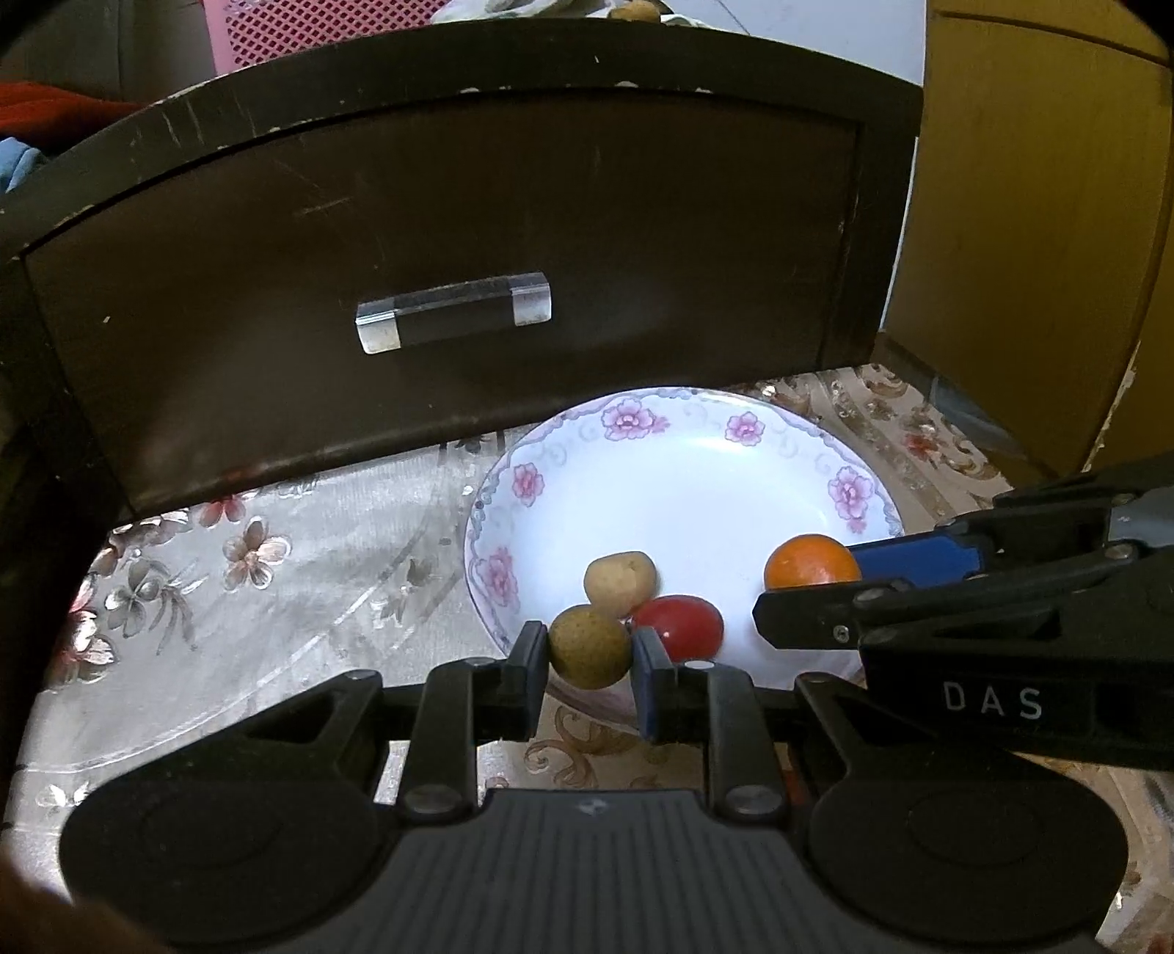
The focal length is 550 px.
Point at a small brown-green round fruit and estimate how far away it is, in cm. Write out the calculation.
Location: (589, 646)
Edge pixels: (588, 606), (592, 690)
Apparent span = sqrt((592 - 588)^2 + (690 - 606)^2) = 84 px
Actual span ≈ 2.3 cm
Distance from the camera = focal length * actual span / apparent span = 550 * 2.3 / 84 = 15.1 cm
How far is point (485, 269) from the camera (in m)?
0.233
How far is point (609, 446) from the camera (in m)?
0.268
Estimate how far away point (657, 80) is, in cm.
18.6
